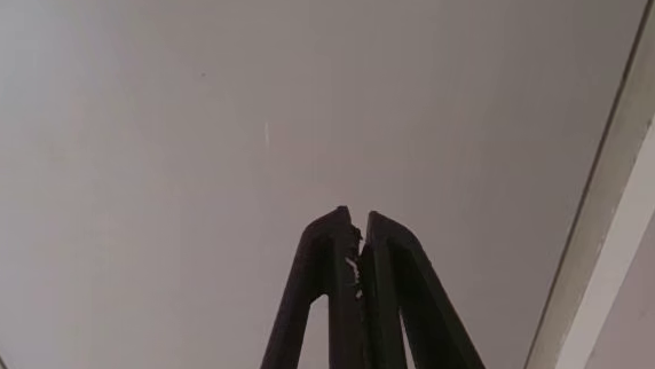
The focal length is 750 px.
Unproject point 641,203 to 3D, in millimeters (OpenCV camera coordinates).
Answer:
(240, 15, 583)

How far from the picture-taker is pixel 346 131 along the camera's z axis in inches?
20.90

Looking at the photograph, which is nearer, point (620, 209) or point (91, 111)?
point (91, 111)

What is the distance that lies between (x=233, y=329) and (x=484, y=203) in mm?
249

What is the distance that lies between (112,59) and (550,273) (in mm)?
414

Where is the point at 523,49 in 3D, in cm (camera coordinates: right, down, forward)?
(12.7, -8.6, 50.4)

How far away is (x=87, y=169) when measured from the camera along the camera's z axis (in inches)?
20.67

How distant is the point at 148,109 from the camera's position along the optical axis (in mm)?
499

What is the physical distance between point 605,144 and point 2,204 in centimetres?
44.8

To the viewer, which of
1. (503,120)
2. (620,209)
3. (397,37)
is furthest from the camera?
(620,209)

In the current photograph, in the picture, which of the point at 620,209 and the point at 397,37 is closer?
the point at 397,37

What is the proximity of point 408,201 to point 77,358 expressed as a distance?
33.8 centimetres

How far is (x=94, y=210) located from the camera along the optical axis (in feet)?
1.811

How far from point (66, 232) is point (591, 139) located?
15.69 inches

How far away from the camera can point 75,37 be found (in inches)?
18.04

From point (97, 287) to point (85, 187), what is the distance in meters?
0.111

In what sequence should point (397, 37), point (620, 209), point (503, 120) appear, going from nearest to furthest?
point (397, 37) → point (503, 120) → point (620, 209)

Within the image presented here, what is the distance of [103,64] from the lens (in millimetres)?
474

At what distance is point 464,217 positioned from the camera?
0.602 meters

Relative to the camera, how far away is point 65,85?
18.91 inches

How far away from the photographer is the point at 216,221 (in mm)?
574

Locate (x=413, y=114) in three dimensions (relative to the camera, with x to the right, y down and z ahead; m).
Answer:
(0.059, -0.048, 0.529)

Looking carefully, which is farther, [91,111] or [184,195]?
[184,195]
